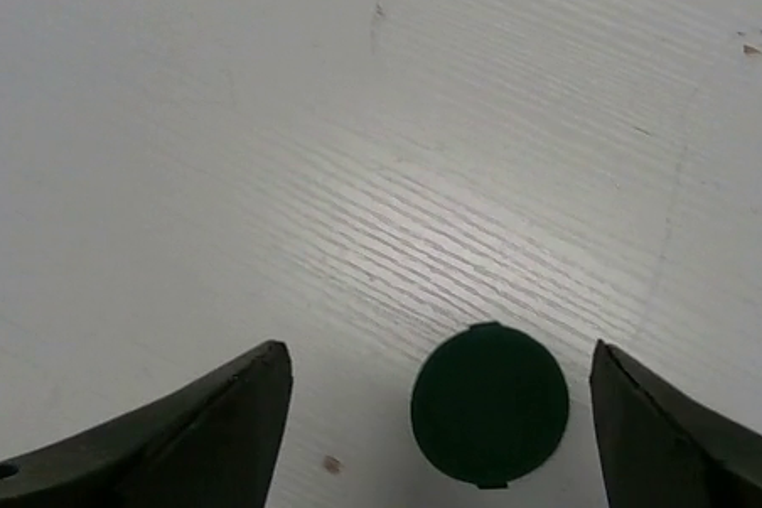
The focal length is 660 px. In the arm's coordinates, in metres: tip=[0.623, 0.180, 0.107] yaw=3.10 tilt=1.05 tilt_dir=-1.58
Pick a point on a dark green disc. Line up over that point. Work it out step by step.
Dark green disc: at (491, 389)
Spot straight below the gripper: (461, 370)
Error right in the image ≈ 0.010 m
Error up in the image ≈ -0.007 m
Image right, in the arm's axes = (cos(yaw), sin(yaw)) = (cos(3.10), sin(3.10)) = (-0.999, 0.042)
Image up, in the arm's axes = (-sin(yaw), cos(yaw)) = (-0.042, -0.999)
Move = error right × image right + error up × image up = 0.010 × (-0.999, 0.042) + (-0.007) × (-0.042, -0.999) = (-0.010, 0.007) m
New position = tip + move = (0.623, 0.180) + (-0.010, 0.007) = (0.613, 0.187) m
Length of the move = √((-0.010)² + 0.007²) = 0.012 m
Lined up before moving (within 0.02 m)? 0.012 < 0.02, so yes
